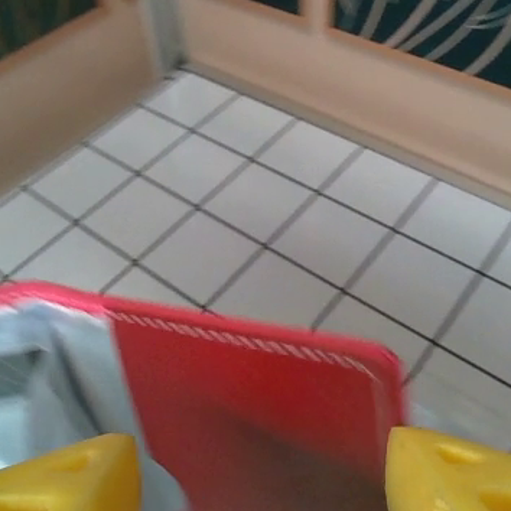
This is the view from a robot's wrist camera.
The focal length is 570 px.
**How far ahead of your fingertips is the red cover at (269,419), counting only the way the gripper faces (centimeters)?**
1.4 centimeters

